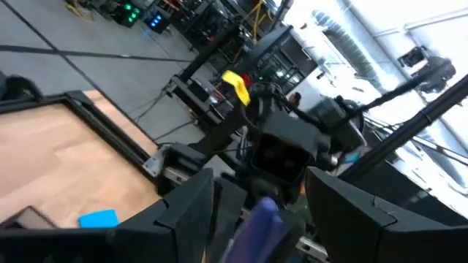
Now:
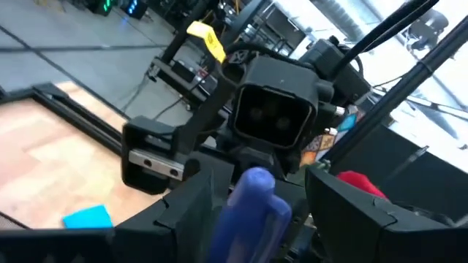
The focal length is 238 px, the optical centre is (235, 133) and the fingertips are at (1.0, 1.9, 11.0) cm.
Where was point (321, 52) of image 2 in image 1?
[327, 110]
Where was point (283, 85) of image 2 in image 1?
[292, 137]
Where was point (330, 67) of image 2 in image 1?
[332, 123]
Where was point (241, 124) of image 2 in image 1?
[258, 160]
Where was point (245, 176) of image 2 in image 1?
[257, 204]
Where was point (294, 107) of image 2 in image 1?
[298, 153]
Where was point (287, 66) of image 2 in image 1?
[298, 122]
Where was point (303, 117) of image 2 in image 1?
[304, 163]
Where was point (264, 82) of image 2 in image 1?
[278, 132]
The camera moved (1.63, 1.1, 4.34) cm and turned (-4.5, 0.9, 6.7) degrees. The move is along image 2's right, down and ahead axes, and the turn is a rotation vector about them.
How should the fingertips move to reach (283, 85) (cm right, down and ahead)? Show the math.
Match in image 1: (292, 137)
Lens distortion: small
Without the rotation = (292, 137) rotated by (4.5, -0.9, -6.7) degrees = (287, 112)
Shift in y = 112 - 85 = 27 px
Pixels from centre = 112 - 133 = -21 px
Depth = (focal length * move down - pixels from centre * move ahead) / shift = (238 * 1.1 - (-21) * 4.34) / 27 = (261.8 - (-91.14)) / 27 = 352.94 / 27 = 13.1 cm
Right of the camera = (x - centre x) * depth / focal length = (283 - 235) * 13.1 / 238 = 2.6 cm
Down from the camera = (y - centre y) * depth / focal length = (85 - 133) * 13.1 / 238 = -2.6 cm
From the fingertips = (right, down, depth) - fingertips = (2.6, -2.6, 13.1) - (1.0, 1.9, 11.0) = (1.6, -4.5, 2.1) cm
Would the fingertips close on that exact spot? no
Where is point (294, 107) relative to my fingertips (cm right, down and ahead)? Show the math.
Match in image 1: (298, 153)
Lens distortion: small
Without the rotation = (298, 153) rotated by (4.5, -0.9, -6.7) degrees = (295, 127)
Shift in y = 127 - 107 = 20 px
Pixels from centre = 127 - 133 = -6 px
Depth = (focal length * move down - pixels from centre * move ahead) / shift = (238 * 1.1 - (-6) * 4.34) / 20 = (261.8 - (-26.04)) / 20 = 287.84 / 20 = 14.4 cm
Right of the camera = (x - centre x) * depth / focal length = (294 - 235) * 14.4 / 238 = 3.6 cm
Down from the camera = (y - centre y) * depth / focal length = (107 - 133) * 14.4 / 238 = -1.6 cm
From the fingertips = (right, down, depth) - fingertips = (3.6, -1.6, 14.4) - (1.0, 1.9, 11.0) = (2.6, -3.5, 3.4) cm
Would the fingertips close on that exact spot? no
